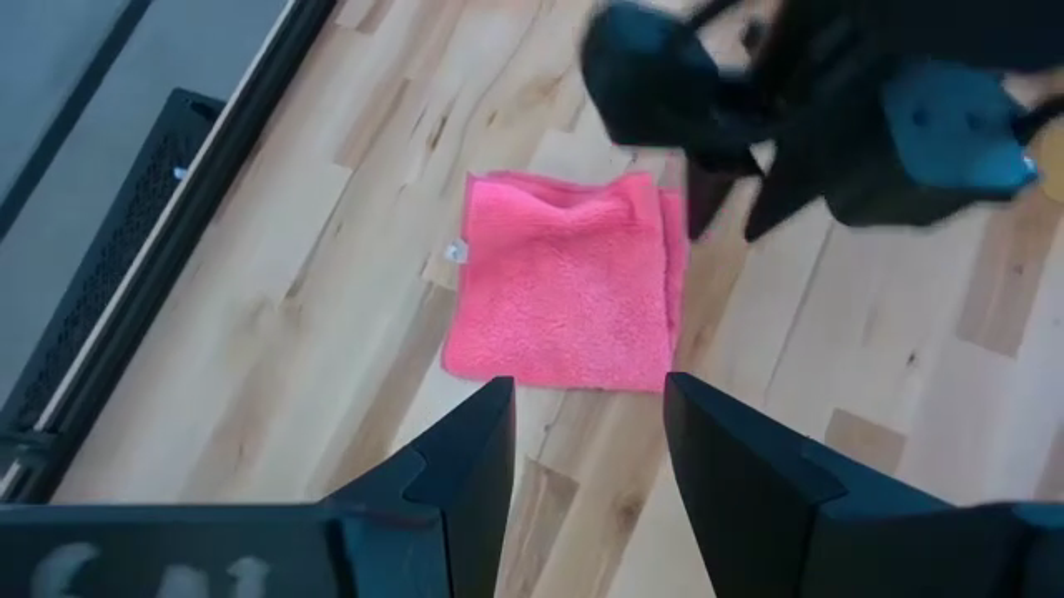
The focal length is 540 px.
<question>Is the towel located at (571, 273) more than 100 mm wide? Yes or no?</question>
<answer>Yes</answer>
<question>How should the towel located at (571, 273) be displaced, using the camera's left/right, up/down and forward/back directions, so that it sits where the small white tag located at (456, 254) is? Report lengths in millimetres.</question>
<answer>84 mm left, 15 mm up and 29 mm forward</answer>
